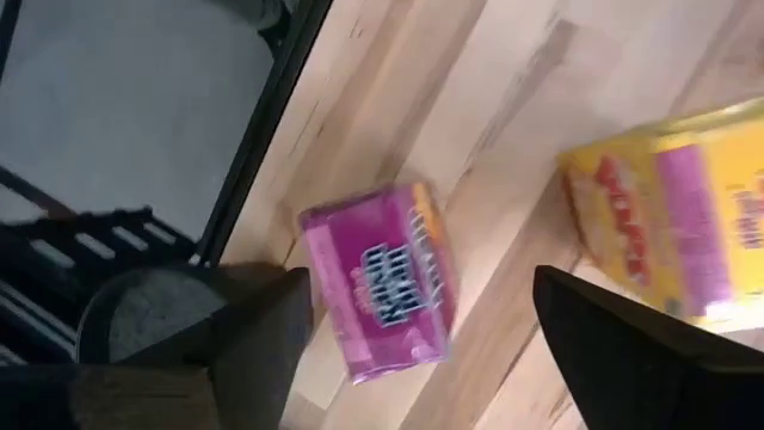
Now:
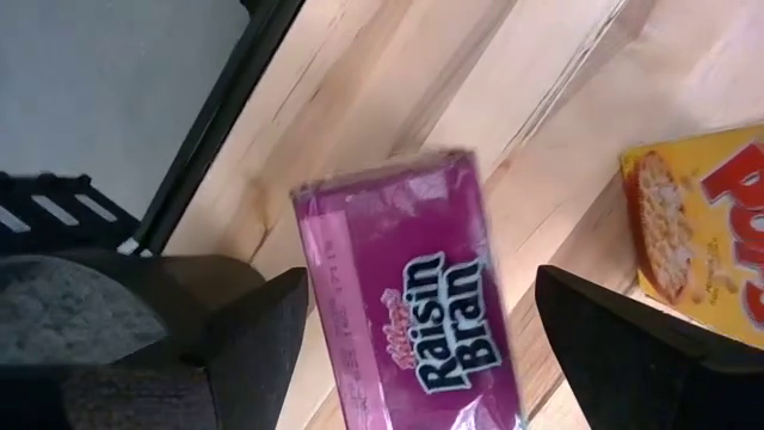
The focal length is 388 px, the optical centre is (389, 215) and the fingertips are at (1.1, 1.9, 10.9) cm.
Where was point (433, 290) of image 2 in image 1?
[381, 265]
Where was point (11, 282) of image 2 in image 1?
[127, 289]
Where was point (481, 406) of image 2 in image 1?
[415, 331]
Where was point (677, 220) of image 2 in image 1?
[589, 205]
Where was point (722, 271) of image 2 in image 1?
[611, 239]
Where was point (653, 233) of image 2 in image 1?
[582, 215]
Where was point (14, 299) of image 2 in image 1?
[132, 300]
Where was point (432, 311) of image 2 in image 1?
[382, 277]
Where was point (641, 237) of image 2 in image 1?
[577, 219]
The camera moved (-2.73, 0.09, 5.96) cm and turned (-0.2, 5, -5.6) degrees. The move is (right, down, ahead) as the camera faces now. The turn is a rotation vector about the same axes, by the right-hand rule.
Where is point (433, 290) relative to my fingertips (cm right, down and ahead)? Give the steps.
Match in image 1: (381, 265)
Lens distortion: small
With the camera's turn undone = (381, 265) rotated by (0.2, -5, 5.6) degrees = (342, 261)
Shift in x = 342 - 433 = -91 px
Pixels from centre = 342 - 389 = -47 px
Depth = (focal length · move right - pixels from centre · move ahead) / shift = (388 · (-2.73) - (-47) · 5.96) / (-91) = (-1059.24 - (-280.12)) / (-91) = -779.12 / (-91) = 8.6 cm
Right of the camera = (x - centre x) · depth / focal length = (433 - 389) · 8.6 / 388 = 1.0 cm
Down from the camera = (y - centre y) · depth / focal length = (290 - 215) · 8.6 / 388 = 1.7 cm
From the fingertips = (right, down, depth) - fingertips = (1.0, 1.7, 8.6) - (1.1, 1.9, 10.9) = (-0.1, -0.2, -2.3) cm
Between the fingers? yes
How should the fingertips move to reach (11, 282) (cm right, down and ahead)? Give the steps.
Match in image 1: (127, 289)
Lens distortion: small
With the camera's turn undone = (127, 289) rotated by (0.2, -5, 5.6) degrees = (68, 263)
Shift in x = 68 - 11 = 57 px
Pixels from centre = 68 - 389 = -321 px
Depth = (focal length · move right - pixels from centre · move ahead) / shift = (388 · (-2.73) - (-321) · 5.96) / 57 = (-1059.24 - (-1913.16)) / 57 = 853.92 / 57 = 15.0 cm
Right of the camera ≈ -14.8 cm
Down from the camera ≈ 2.6 cm
From the fingertips = (right, down, depth) - fingertips = (-14.8, 2.6, 15.0) - (1.1, 1.9, 10.9) = (-15.9, 0.7, 4.1) cm
Between the fingers? no
